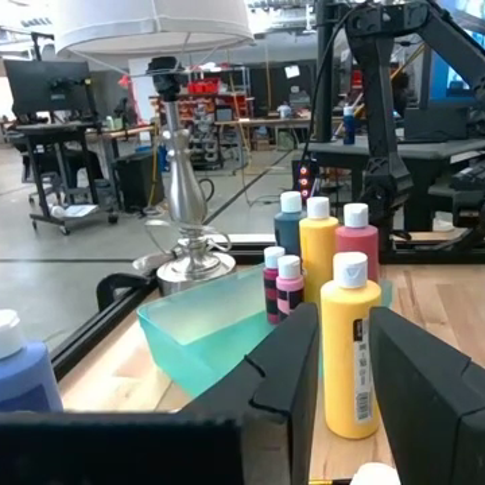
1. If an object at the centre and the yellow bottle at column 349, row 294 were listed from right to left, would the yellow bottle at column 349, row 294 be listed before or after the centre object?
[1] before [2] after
1
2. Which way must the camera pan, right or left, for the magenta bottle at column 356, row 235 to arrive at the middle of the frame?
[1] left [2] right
2
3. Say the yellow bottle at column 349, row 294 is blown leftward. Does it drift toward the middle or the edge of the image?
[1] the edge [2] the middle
2
